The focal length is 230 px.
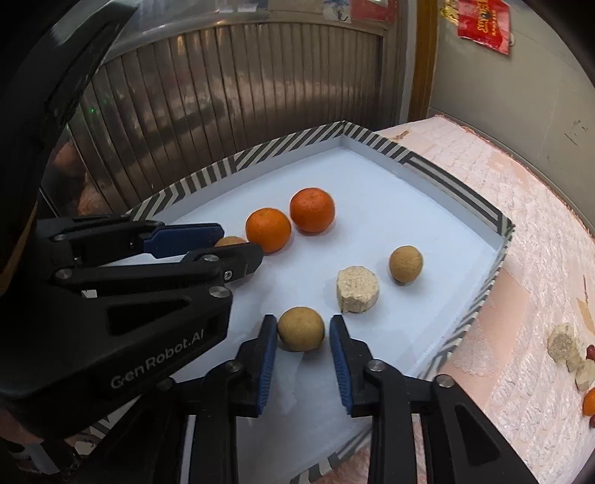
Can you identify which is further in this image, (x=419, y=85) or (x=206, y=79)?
(x=419, y=85)

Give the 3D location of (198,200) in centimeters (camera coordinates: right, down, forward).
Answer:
(-9.6, -6.1, 19.9)

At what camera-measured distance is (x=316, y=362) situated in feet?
0.39

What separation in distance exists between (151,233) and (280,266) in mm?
88

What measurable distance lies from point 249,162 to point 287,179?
1.67 inches

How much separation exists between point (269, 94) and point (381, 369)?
15.67 inches

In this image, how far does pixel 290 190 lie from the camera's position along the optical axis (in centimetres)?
21.0

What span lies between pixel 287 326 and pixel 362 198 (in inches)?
5.54

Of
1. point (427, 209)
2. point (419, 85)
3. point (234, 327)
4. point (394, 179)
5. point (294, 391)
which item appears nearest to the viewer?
point (294, 391)

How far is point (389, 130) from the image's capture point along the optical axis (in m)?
0.32

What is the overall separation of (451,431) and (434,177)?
214 millimetres

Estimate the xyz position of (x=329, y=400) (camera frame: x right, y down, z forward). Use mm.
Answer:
(16, 72, 106)

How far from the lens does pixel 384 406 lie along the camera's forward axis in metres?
0.06

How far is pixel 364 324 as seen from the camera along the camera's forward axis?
0.13 meters

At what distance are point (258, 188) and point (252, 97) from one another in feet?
0.67

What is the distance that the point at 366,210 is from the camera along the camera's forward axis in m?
0.19

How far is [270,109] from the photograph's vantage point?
32.3cm

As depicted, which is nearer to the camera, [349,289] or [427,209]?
[349,289]

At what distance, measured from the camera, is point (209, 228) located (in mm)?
139

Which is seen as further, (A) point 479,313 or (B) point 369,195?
(B) point 369,195

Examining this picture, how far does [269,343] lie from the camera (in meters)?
0.10

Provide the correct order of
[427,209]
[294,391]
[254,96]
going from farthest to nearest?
[254,96]
[427,209]
[294,391]

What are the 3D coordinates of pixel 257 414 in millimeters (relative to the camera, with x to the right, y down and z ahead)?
(-14, 50, 64)
